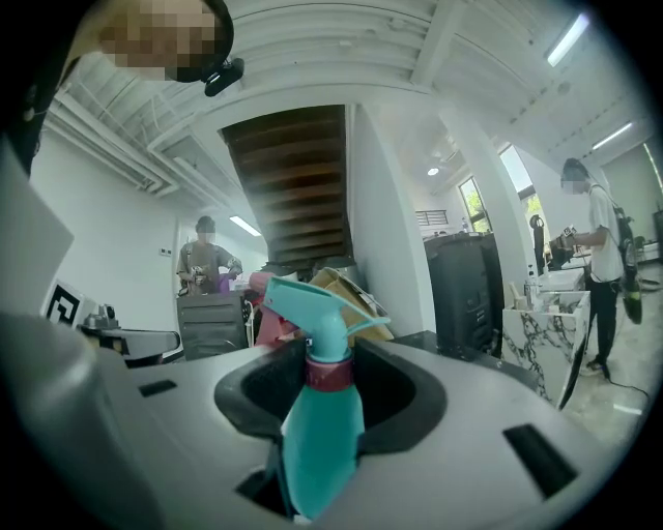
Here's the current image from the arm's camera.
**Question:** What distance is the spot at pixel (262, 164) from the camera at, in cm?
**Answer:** Roughly 146.8 centimetres from the viewpoint.

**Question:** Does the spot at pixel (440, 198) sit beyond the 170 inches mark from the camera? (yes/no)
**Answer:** yes

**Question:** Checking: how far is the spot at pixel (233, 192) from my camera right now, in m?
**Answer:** That's 2.072 metres.

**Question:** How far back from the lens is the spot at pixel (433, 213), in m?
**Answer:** 5.781 metres, roughly.

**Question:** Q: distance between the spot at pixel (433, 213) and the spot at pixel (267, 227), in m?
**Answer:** Just about 6.557 metres.

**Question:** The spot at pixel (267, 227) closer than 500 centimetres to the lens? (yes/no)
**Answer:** yes

